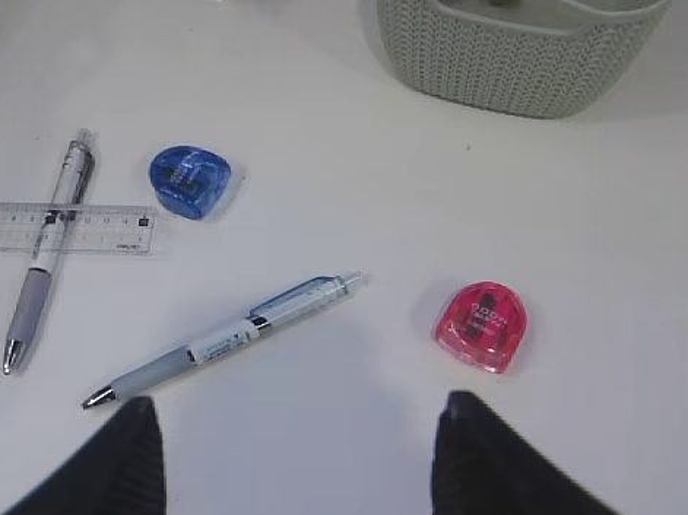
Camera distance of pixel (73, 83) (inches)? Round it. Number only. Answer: 17
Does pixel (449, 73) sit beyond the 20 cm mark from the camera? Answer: yep
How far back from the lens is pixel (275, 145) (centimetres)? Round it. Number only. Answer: 41
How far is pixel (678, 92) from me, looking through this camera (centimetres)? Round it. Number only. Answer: 43
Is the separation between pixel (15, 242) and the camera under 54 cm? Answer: yep
